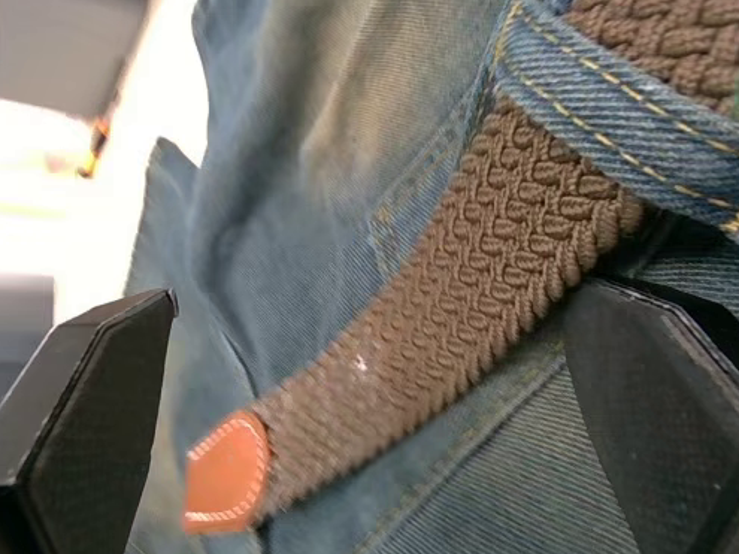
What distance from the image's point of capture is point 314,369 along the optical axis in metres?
0.133

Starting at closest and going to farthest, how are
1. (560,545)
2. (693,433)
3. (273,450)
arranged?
1. (693,433)
2. (560,545)
3. (273,450)

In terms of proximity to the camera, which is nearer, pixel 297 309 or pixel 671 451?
pixel 671 451

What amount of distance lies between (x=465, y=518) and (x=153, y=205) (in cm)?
27.5

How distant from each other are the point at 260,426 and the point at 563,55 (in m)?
0.107

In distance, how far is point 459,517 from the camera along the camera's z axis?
0.361ft

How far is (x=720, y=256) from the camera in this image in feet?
0.262

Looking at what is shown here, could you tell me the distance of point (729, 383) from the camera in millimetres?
62

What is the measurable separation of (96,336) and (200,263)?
5.15 inches

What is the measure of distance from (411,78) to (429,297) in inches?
2.30

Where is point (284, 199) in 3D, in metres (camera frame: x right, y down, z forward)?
(-0.027, -0.024, 0.176)

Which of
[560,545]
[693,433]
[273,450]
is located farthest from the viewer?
[273,450]

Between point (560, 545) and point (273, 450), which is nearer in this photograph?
point (560, 545)

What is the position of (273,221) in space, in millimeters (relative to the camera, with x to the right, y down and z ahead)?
(-30, -17, 179)

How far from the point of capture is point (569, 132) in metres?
0.078

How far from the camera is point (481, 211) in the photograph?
0.315 ft

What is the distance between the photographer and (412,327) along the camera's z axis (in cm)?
11.1

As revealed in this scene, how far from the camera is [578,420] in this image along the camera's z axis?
0.095 meters

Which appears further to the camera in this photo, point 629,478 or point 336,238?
point 336,238

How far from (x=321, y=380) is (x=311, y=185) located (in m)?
0.062

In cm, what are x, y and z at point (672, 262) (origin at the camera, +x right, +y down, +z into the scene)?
(4.4, -0.2, 8.5)

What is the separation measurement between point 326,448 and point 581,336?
6.4cm

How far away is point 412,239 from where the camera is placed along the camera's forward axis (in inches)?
5.14
